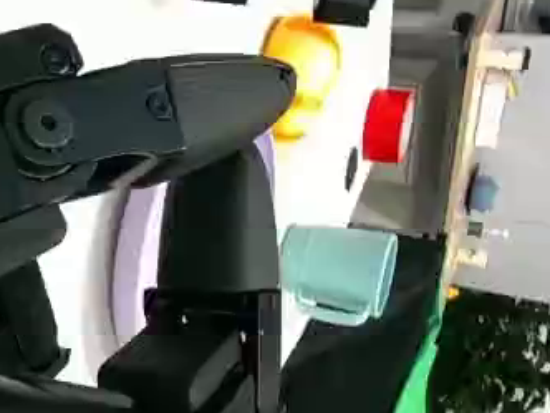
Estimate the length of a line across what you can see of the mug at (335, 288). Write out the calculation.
Real size ≈ 8.9 cm
Endpoints: (333, 323), (341, 227)
Size in the image = sqrt((341 - 333)^2 + (323 - 227)^2) = 96 px
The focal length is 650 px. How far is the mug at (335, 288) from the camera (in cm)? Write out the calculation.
Distance = focal length * real size / size in the image = 650 * 8.9 / 96 = 60.3 cm
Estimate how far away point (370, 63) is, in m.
0.799
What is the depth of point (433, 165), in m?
2.192
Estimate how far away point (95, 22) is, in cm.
28.1
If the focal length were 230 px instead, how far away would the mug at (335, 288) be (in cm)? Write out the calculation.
Distance = focal length * real size / size in the image = 230 * 8.9 / 96 = 21.3 cm
